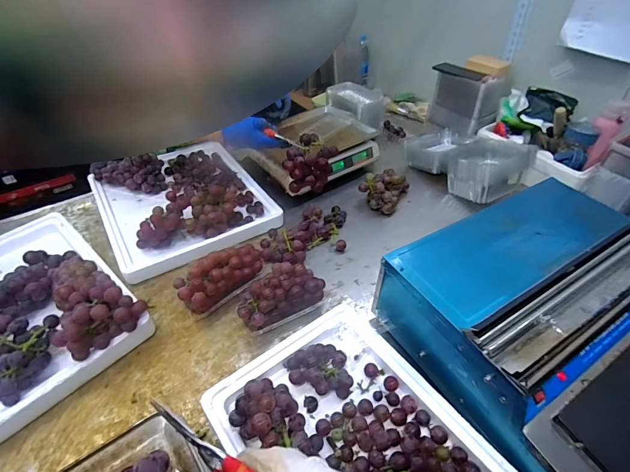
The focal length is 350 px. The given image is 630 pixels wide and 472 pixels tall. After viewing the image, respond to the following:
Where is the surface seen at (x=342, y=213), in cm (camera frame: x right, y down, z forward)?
(7.3, -6.0, 94.6)

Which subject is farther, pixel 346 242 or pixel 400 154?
pixel 400 154

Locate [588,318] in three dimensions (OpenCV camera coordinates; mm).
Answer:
(404, 122, 524)

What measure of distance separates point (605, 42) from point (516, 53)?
0.294 m

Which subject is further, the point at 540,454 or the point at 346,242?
the point at 346,242

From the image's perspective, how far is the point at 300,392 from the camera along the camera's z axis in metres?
0.589

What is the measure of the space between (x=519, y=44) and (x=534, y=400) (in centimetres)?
118.0

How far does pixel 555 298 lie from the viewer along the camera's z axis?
55.4cm

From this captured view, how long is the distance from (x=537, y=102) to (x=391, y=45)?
2.922 ft

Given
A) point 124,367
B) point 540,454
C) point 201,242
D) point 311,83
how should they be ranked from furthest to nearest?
point 311,83 → point 201,242 → point 124,367 → point 540,454

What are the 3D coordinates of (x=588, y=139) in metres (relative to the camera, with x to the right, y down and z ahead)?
(0.764, -0.269, 0.990)

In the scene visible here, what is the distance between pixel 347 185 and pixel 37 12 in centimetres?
125.5

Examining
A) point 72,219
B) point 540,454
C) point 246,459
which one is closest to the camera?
point 246,459

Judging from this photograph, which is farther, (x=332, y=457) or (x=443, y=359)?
(x=443, y=359)

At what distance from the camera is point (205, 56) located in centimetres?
152.2

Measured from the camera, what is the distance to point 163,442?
440mm

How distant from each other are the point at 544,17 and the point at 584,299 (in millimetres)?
973

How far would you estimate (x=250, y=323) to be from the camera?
630 millimetres

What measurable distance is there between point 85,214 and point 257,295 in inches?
24.02

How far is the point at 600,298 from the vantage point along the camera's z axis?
554mm

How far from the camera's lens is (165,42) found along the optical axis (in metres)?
1.450

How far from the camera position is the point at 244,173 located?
1.034m

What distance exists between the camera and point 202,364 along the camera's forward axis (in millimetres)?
633
